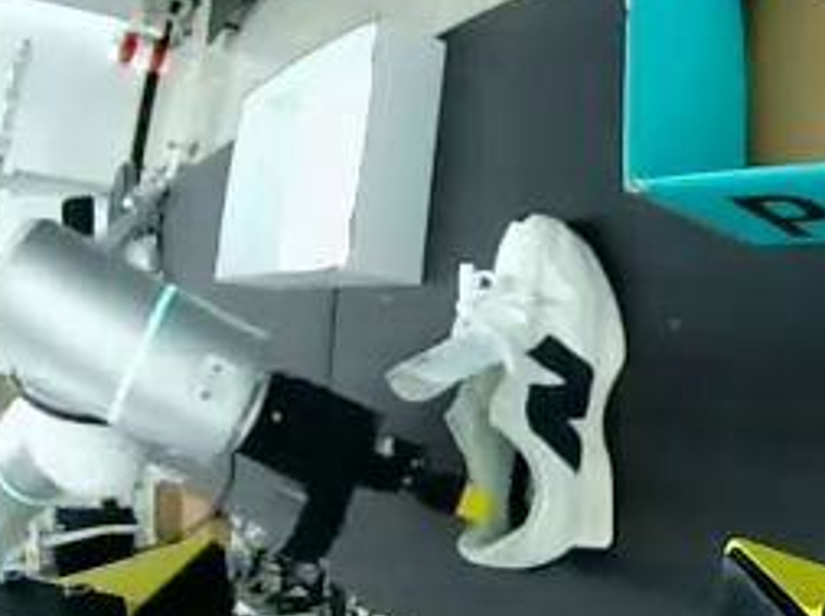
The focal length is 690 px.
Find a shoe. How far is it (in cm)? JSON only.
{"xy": [533, 353], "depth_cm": 53.3}
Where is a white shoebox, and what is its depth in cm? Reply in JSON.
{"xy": [330, 167], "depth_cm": 92.7}
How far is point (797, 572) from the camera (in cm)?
9.2
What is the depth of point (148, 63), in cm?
445.8
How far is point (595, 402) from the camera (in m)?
0.541
